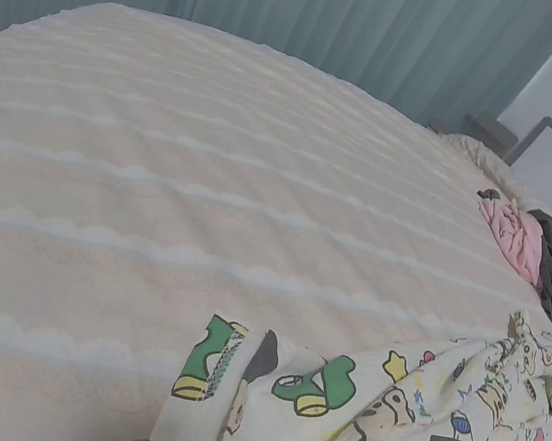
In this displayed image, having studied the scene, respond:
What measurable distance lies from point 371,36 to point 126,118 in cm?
136.5

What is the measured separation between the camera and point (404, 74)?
1.397 m

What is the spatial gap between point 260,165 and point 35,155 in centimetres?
21.3

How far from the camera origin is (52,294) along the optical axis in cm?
13.4

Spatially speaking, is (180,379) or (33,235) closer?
(180,379)

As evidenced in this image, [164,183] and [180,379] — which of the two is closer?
[180,379]

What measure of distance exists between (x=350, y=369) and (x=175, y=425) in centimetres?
9.6

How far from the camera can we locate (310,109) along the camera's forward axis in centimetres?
58.5

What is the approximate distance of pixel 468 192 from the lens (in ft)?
2.379

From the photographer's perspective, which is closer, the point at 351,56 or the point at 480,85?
the point at 351,56

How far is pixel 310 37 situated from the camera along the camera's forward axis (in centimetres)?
128.2

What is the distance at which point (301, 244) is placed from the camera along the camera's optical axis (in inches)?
9.82

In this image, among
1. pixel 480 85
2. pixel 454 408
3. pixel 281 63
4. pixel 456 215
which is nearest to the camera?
pixel 454 408

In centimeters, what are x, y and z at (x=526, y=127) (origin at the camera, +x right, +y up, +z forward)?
(139.8, 62.7, 139.2)

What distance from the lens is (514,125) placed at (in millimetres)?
1471

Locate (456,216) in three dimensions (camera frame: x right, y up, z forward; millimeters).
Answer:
(342, 22, 518)

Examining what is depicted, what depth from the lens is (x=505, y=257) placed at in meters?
0.514

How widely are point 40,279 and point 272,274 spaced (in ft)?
0.485

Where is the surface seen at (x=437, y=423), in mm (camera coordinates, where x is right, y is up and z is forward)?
(92, -108, 124)

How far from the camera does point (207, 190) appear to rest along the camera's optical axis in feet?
0.838

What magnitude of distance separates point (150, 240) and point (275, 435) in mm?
142

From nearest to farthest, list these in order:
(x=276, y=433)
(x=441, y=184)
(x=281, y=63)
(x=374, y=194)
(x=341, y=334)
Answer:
1. (x=276, y=433)
2. (x=341, y=334)
3. (x=374, y=194)
4. (x=441, y=184)
5. (x=281, y=63)

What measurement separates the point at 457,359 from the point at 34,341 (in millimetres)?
271
